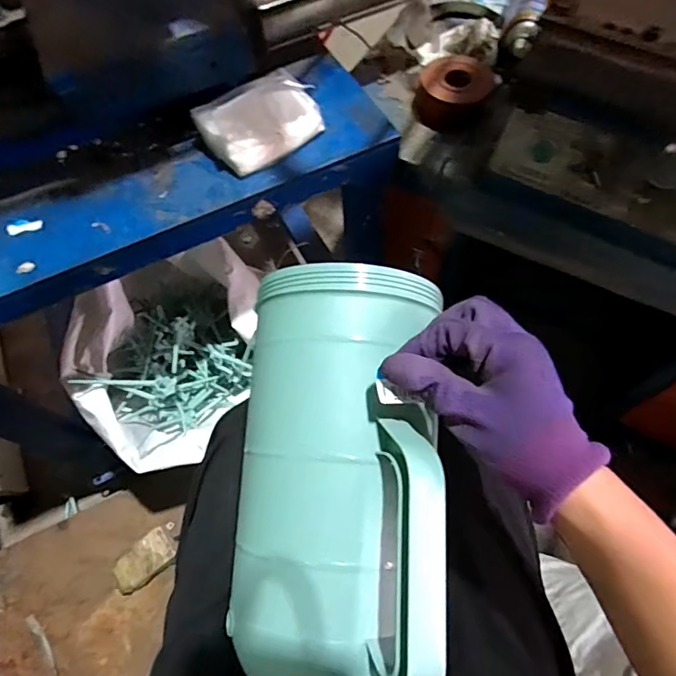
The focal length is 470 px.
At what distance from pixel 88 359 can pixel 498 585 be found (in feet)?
2.03

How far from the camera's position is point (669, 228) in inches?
20.35

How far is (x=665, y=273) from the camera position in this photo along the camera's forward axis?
21.12 inches

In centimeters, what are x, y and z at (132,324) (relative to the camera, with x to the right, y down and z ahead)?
(-34.3, -2.2, 78.9)

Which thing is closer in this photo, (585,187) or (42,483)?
(585,187)

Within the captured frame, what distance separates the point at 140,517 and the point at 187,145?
678mm

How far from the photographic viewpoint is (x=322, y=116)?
0.56 metres

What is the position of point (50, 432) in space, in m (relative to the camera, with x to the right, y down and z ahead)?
(-0.458, 0.151, 0.753)

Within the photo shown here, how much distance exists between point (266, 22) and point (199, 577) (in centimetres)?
59.5

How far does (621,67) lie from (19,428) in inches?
35.54

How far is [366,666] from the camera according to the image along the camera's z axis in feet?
0.94

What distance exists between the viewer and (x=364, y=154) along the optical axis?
0.55m

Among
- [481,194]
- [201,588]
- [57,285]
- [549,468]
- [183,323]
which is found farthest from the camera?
[183,323]

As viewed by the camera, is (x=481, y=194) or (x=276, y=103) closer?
(x=276, y=103)

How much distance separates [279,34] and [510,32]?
0.34 m

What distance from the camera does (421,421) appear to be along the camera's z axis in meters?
0.34

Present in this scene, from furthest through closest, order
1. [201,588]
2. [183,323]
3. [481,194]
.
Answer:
[183,323], [481,194], [201,588]

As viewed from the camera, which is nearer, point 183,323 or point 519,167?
point 519,167

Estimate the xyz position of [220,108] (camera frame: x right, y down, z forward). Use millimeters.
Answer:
(-122, -238, 491)

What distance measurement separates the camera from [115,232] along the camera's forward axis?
49.8cm

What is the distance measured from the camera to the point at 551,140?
0.53 metres

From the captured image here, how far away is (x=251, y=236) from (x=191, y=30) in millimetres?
854

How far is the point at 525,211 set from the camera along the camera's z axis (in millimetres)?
602
